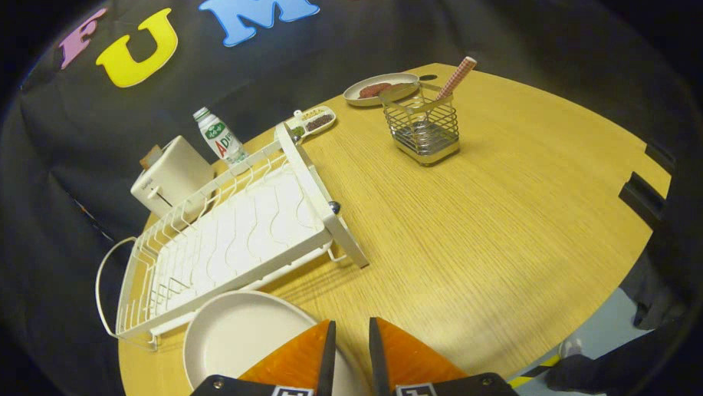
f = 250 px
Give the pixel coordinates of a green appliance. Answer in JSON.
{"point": null}
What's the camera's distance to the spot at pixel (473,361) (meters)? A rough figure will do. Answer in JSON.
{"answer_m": 0.14}
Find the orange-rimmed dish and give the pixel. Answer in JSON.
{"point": null}
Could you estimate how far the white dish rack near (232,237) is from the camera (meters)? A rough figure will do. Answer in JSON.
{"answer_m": 0.36}
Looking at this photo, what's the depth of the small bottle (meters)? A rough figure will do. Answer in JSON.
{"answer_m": 0.46}
